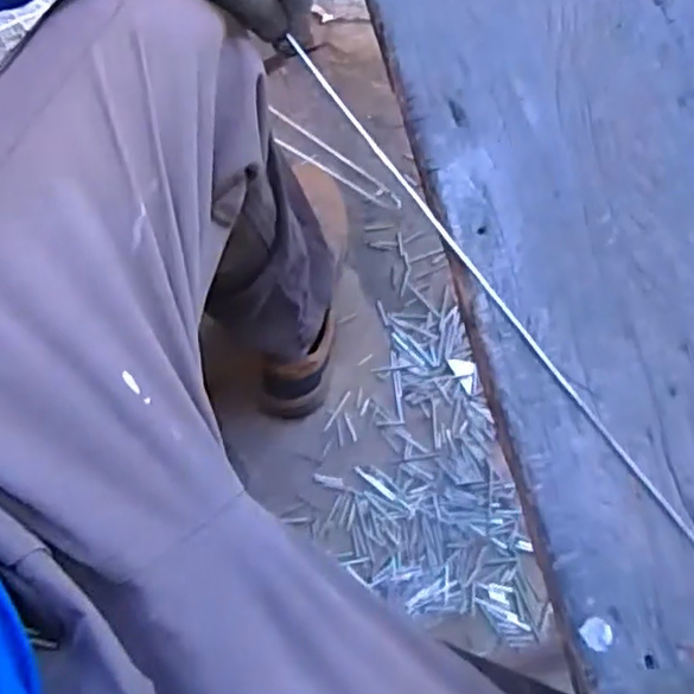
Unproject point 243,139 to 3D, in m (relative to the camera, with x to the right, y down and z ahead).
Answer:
(-0.068, -0.142, 0.477)

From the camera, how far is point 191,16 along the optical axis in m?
0.43

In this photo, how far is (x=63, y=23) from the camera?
41.2cm

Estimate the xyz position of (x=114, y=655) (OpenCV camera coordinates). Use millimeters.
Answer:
(-112, 142, 397)

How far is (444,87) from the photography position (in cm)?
49.6

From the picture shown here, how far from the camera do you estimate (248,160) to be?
1.581 feet

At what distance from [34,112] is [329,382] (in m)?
0.51

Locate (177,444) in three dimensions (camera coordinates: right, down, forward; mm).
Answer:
(-96, 48, 443)

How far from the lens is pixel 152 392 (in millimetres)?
440

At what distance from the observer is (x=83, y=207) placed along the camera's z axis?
1.388 feet

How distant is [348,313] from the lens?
87.5cm

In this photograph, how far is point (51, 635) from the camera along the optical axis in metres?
0.42

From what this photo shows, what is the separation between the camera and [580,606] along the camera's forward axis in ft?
1.44

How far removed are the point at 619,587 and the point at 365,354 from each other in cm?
46.8

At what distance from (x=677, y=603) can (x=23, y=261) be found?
41.0cm
